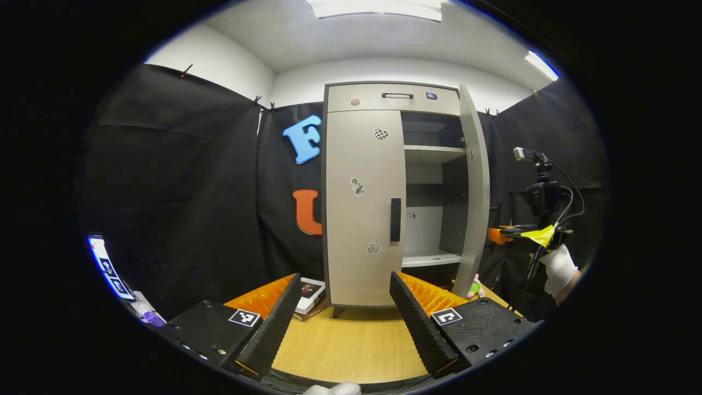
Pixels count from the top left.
In camera coordinates, point 389,129 has a depth of 20.2 inches.
Relative to the camera, point 298,256 sits at a depth of 41.6 inches.
Out of point 374,180 and point 266,227, the one further from the camera is point 266,227.
